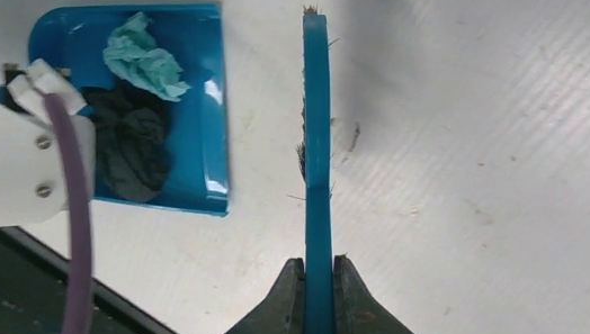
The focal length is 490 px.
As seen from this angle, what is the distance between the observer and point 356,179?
28.5 cm

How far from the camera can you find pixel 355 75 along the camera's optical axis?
0.862 ft

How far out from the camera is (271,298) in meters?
0.102

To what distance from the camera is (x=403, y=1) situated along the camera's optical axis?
0.788 feet

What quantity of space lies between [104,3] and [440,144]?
0.701 feet

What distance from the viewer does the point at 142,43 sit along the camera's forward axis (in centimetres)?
28.6

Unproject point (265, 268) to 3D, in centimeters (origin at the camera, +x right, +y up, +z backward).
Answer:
(-2.2, -7.1, -33.5)

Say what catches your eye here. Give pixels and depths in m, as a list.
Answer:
- paper scraps [142, 60]: 0.285 m
- brush [316, 138]: 0.123 m

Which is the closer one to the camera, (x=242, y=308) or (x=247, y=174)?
(x=247, y=174)

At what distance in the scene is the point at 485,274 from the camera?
10.97 inches

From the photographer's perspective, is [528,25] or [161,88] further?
[161,88]

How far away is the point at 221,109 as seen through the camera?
0.299 m

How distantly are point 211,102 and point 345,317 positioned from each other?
0.228 meters

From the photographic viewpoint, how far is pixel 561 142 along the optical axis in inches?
9.34

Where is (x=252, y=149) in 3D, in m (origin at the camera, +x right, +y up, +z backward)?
(-0.027, 0.011, -0.302)

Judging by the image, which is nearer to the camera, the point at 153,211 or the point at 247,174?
the point at 247,174

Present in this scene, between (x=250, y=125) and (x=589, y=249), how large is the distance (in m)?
0.206

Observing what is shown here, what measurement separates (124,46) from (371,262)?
0.194 meters
